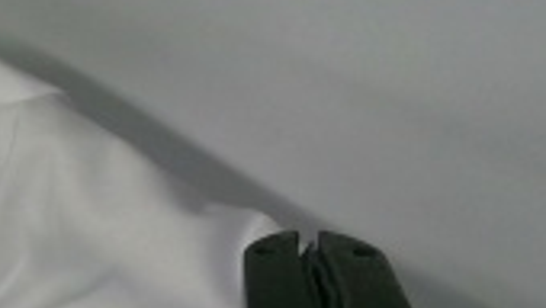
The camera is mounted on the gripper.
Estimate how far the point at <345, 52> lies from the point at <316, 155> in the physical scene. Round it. approximately 4 centimetres
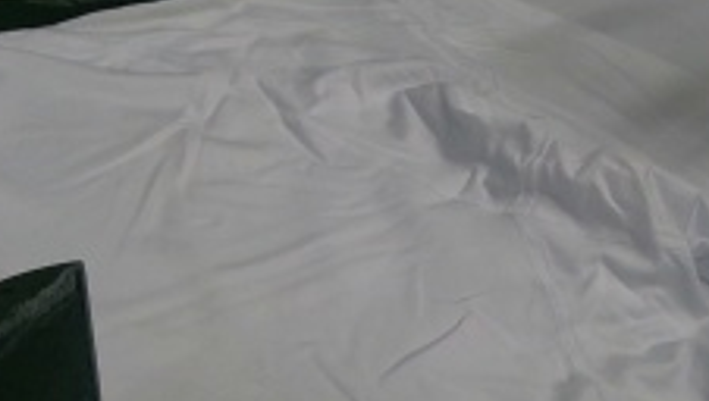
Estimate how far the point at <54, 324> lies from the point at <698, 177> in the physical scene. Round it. approximately 31 centimetres
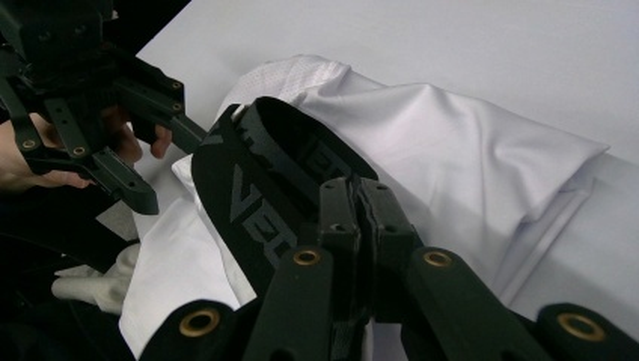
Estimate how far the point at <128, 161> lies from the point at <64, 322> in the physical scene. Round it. approximately 18 centimetres
